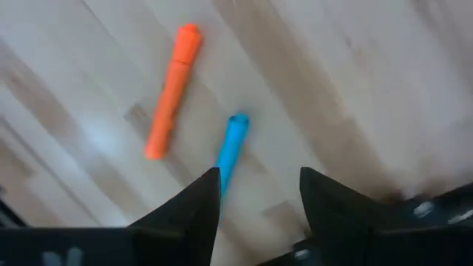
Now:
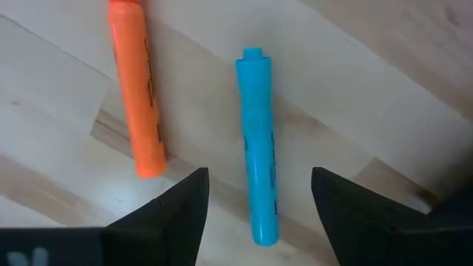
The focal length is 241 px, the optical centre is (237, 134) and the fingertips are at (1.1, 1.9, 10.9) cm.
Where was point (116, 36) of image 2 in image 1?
[169, 78]
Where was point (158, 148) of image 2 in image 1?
[164, 143]
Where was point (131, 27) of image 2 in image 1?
[179, 76]
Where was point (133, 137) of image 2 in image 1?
[152, 132]
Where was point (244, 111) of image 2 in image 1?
[223, 145]
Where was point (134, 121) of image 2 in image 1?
[157, 124]
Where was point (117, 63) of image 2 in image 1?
[163, 90]
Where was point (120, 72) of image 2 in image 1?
[163, 96]
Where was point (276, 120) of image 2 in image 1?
[239, 158]
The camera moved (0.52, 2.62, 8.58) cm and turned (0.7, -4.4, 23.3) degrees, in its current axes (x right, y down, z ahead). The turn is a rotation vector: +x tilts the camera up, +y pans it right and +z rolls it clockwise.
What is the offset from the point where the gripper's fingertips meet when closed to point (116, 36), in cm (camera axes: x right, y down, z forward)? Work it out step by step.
In image 1: (169, 78)
Lens distortion: small
Without the rotation = (169, 78) rotated by (-0.7, 4.4, -23.3) degrees = (173, 109)
Disparity in y = 109 - 36 = 73 px
Pixels from centre = 109 - 134 = -25 px
Depth = (focal length * move down - pixels from centre * move ahead) / disparity = (241 * 2.62 - (-25) * 8.58) / 73 = (631.42 - (-214.5)) / 73 = 845.92 / 73 = 11.6 cm
Right of the camera = (x - centre x) * depth / focal length = (116 - 237) * 11.6 / 241 = -5.8 cm
Down from the camera = (y - centre y) * depth / focal length = (36 - 134) * 11.6 / 241 = -4.7 cm
Offset = (right, down, depth) - fingertips = (-5.8, -4.7, 11.6) - (1.1, 1.9, 10.9) = (-6.9, -6.6, 0.7) cm
Between the fingers? no
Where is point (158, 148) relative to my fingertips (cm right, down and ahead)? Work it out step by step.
In image 1: (164, 143)
Lens distortion: small
Without the rotation = (164, 143) rotated by (-0.7, 4.4, -23.3) degrees = (193, 170)
Disparity in x = 193 - 158 = 35 px
Pixels from centre = 193 - 237 = -44 px
Depth = (focal length * move right - pixels from centre * move ahead) / disparity = (241 * 0.52 - (-44) * 8.58) / 35 = (125.32 - (-377.52)) / 35 = 502.84 / 35 = 14.4 cm
Right of the camera = (x - centre x) * depth / focal length = (158 - 237) * 14.4 / 241 = -4.7 cm
Down from the camera = (y - centre y) * depth / focal length = (148 - 134) * 14.4 / 241 = 0.8 cm
Offset = (right, down, depth) - fingertips = (-4.7, 0.8, 14.4) - (1.1, 1.9, 10.9) = (-5.8, -1.1, 3.5) cm
Between the fingers? no
